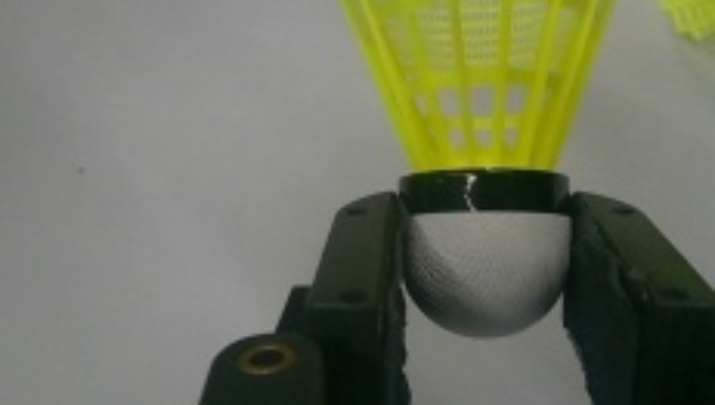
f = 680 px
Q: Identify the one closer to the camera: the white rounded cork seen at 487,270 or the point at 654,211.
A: white rounded cork seen at 487,270
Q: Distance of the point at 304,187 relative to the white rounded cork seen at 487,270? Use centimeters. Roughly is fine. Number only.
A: 12
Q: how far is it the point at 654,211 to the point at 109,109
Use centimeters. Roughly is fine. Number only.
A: 17
